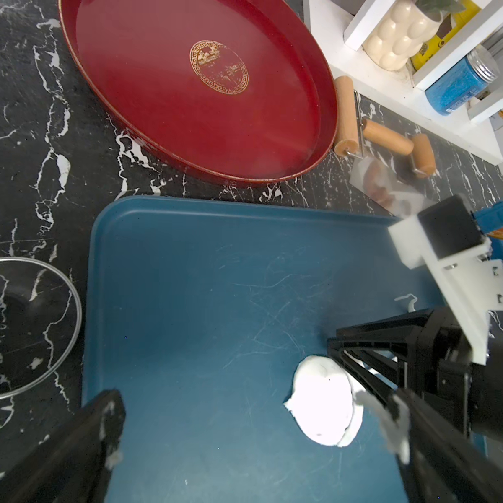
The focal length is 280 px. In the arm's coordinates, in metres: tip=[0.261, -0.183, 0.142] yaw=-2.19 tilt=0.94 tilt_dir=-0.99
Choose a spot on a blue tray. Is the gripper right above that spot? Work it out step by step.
Blue tray: at (225, 287)
Going straight down, the gripper lands at: (179, 385)
Error right in the image: about 0.031 m
Error up in the image: about 0.070 m
Image right, in the arm's axes = (cos(yaw), sin(yaw)) = (cos(-2.19), sin(-2.19)) = (-0.580, -0.814)
Image up, in the arm's axes = (-sin(yaw), cos(yaw)) = (0.814, -0.580)
Move = error right * image right + error up * image up = 0.031 * (-0.580, -0.814) + 0.070 * (0.814, -0.580) = (0.039, -0.066) m
Goal = tip + move = (0.261, -0.183) + (0.039, -0.066) = (0.300, -0.249) m
Distance to move = sqrt(0.039^2 + (-0.066)^2) = 0.077 m
Lined up (within 0.02 m)? 0.077 >= 0.02, so no
